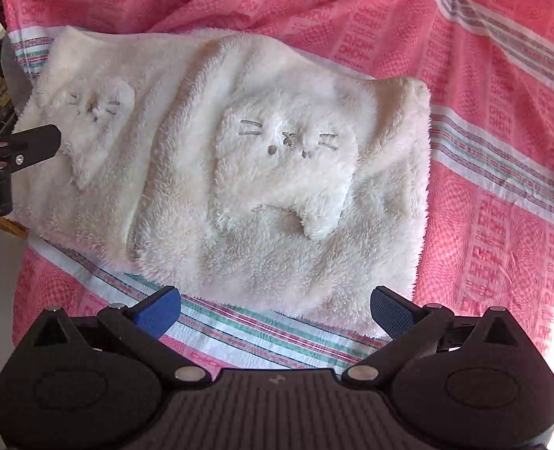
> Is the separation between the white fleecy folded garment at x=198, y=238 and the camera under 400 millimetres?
Yes
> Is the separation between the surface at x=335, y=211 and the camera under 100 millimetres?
No
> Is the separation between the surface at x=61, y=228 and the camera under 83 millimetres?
No
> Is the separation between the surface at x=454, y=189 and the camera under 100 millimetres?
No
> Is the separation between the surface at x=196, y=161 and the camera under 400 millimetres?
Yes
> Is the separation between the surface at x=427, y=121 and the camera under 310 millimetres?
Yes
